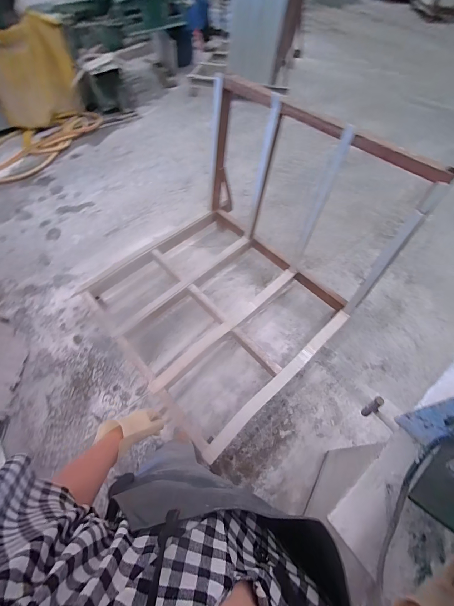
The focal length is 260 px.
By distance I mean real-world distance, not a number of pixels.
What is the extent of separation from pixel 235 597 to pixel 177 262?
5.476 ft

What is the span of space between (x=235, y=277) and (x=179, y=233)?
0.463 metres

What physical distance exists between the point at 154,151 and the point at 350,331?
7.434 ft

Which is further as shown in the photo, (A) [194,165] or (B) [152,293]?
(A) [194,165]

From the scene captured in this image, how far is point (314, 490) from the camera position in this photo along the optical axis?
106.9 cm

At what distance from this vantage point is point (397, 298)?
1.557m

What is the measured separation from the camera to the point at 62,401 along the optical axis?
4.352 ft

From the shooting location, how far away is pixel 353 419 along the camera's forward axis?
1.236 meters

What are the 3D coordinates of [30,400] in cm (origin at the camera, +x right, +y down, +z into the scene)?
(-96.2, 47.7, 133.2)

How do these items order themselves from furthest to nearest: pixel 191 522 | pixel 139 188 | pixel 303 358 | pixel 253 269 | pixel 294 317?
1. pixel 139 188
2. pixel 253 269
3. pixel 294 317
4. pixel 303 358
5. pixel 191 522

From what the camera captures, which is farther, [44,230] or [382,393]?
[44,230]

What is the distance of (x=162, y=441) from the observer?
1.187 m

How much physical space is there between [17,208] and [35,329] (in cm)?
128.9

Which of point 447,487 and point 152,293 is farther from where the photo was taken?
point 152,293

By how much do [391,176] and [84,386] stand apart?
2458 mm

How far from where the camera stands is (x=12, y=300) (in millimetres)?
1653

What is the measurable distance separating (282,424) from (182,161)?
2240 millimetres

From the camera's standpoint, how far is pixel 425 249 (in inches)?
71.16

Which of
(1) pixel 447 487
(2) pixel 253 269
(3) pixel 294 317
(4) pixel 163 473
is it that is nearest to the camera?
(1) pixel 447 487

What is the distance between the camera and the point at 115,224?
6.481ft

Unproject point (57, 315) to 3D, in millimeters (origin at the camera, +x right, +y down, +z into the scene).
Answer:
(-994, 73, 1584)

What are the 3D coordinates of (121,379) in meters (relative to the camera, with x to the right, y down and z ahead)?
(-0.536, 0.389, 1.366)

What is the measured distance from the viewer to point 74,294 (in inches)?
64.48
